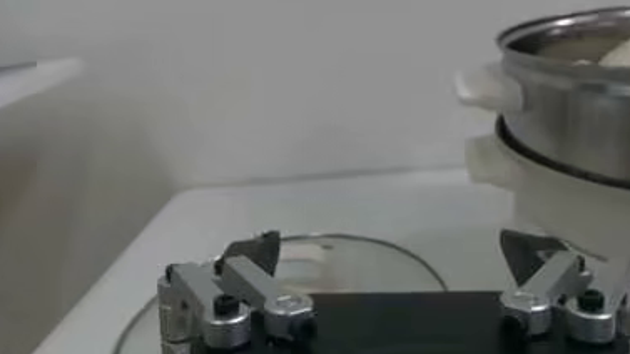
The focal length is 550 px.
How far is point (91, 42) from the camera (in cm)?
71.9
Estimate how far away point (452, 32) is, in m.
0.707
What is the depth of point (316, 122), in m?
0.745
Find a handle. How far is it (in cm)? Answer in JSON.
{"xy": [488, 91], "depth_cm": 38.9}
